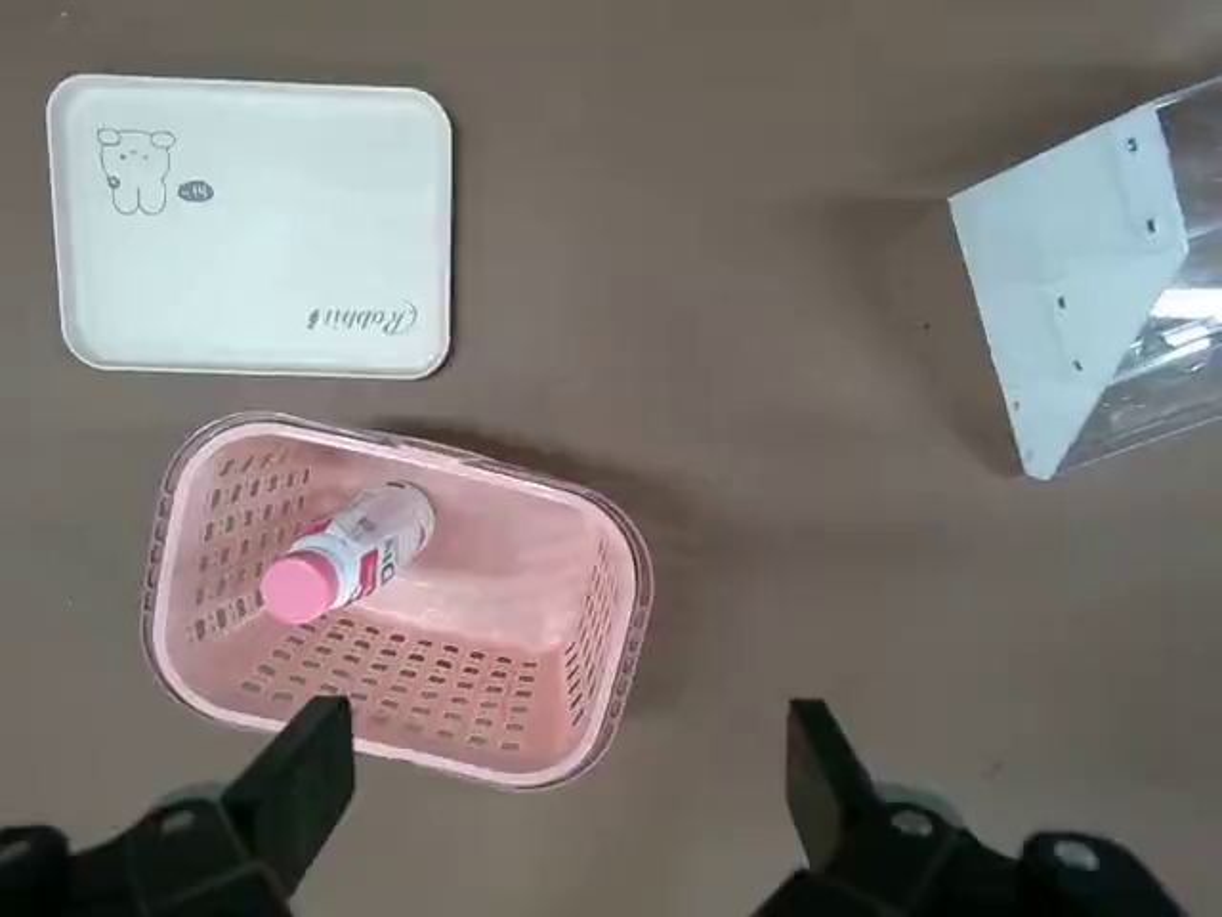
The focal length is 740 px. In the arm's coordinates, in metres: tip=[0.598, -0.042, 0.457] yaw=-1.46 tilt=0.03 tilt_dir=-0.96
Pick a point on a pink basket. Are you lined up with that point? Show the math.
Pink basket: pixel (403, 705)
Going straight down, the gripper lands at: (597, 498)
Offset right in the image ≈ -0.136 m
Offset up in the image ≈ -0.153 m
Image right, in the arm's axes = (cos(yaw), sin(yaw)) = (cos(-1.46), sin(-1.46)) = (0.111, -0.994)
Image up, in the arm's axes = (-sin(yaw), cos(yaw)) = (0.994, 0.111)
Move = offset right × image right + offset up × image up = -0.136 × (0.111, -0.994) + (-0.153) × (0.994, 0.111) = (-0.167, 0.118) m
New position = tip + move = (0.598, -0.042) + (-0.167, 0.118) = (0.431, 0.076) m
Distance to move = √((-0.167)² + 0.118²) = 0.204 m
Lined up (within 0.02 m)? 0.204 ≥ 0.02, so no
